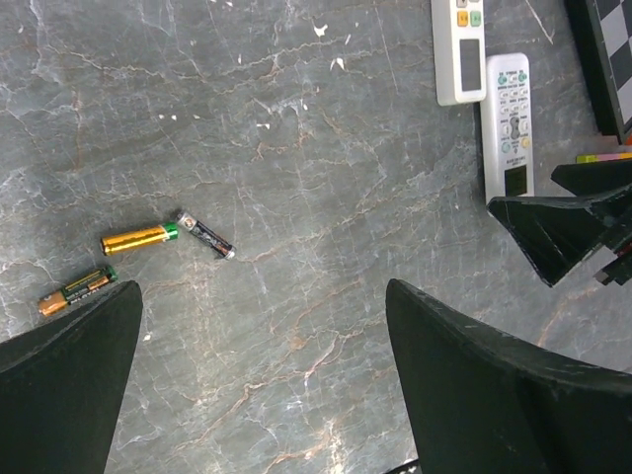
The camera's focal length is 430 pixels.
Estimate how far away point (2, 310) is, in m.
0.22
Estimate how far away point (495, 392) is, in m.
0.08
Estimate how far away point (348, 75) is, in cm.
29.7
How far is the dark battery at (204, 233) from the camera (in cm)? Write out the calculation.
Actual size ~ 4.1 cm
Opposite edges: (179, 215), (233, 255)
Size in pixels = sqrt((233 - 179)**2 + (255 - 215)**2) = 67 px
Distance from the camera = focal length * actual size / size in pixels = 430 * 4.1 / 67 = 26.3 cm
